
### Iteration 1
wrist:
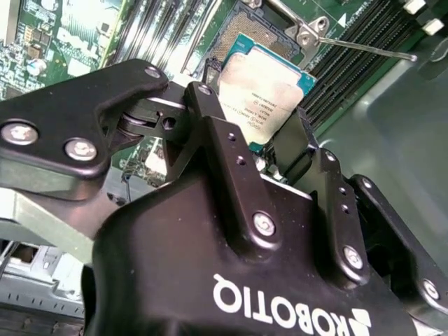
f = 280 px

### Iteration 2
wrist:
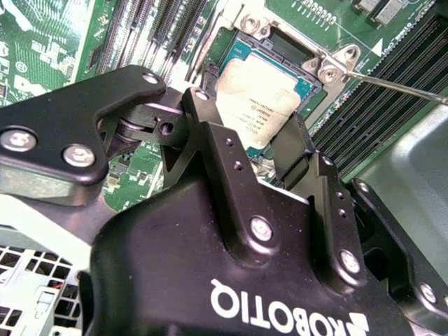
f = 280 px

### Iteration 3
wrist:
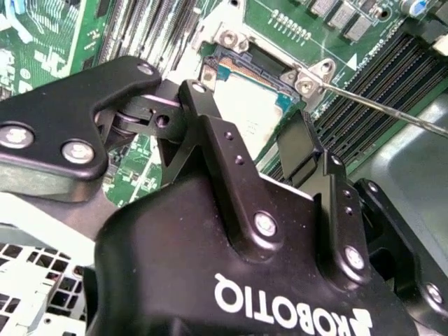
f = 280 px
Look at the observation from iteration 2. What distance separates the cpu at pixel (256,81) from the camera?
Estimated at 12.9cm.

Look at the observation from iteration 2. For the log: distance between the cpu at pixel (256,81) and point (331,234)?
About 7.7cm apart.

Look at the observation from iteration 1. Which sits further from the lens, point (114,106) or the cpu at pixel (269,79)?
the cpu at pixel (269,79)

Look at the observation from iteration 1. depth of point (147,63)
11.7cm or so.

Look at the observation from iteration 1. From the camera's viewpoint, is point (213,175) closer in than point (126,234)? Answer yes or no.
No

